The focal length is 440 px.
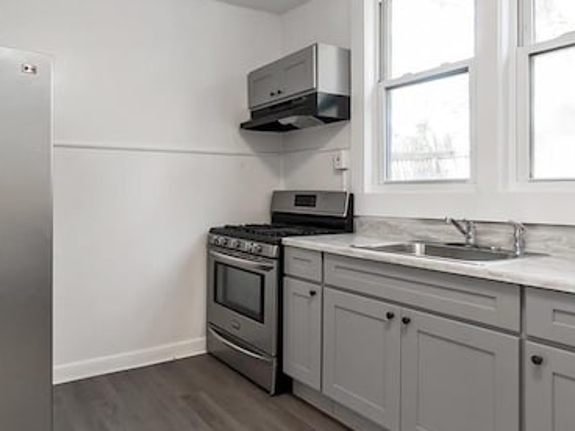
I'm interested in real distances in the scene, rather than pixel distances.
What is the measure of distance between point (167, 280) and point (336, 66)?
191 centimetres

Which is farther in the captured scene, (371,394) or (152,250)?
(152,250)

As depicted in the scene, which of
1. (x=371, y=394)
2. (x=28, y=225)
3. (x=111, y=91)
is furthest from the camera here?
(x=111, y=91)

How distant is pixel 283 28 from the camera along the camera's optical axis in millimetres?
3664

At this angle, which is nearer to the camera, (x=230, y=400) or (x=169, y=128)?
(x=230, y=400)

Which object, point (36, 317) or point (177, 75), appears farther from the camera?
point (177, 75)

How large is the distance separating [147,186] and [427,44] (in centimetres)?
203

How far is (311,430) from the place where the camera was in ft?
7.67

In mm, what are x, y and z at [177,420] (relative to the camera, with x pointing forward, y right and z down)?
(2298, -595, 1082)

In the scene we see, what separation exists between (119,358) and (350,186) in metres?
1.98

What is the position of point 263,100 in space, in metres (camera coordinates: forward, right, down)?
(3.24, -0.20, -0.87)

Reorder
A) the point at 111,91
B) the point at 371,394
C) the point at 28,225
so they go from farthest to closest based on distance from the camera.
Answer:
the point at 111,91
the point at 371,394
the point at 28,225

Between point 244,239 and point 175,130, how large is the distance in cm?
97

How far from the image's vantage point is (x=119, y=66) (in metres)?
2.80

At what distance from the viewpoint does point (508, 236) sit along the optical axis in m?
2.37

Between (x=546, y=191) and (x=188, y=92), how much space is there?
89.4 inches

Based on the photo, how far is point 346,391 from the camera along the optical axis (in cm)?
232

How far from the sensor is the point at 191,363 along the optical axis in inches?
122

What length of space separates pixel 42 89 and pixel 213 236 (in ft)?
5.59

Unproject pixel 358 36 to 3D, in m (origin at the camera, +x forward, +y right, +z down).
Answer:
(3.00, 0.46, -1.21)

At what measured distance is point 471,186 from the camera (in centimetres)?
254

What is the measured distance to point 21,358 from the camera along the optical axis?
1716 millimetres

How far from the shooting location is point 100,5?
2700 mm
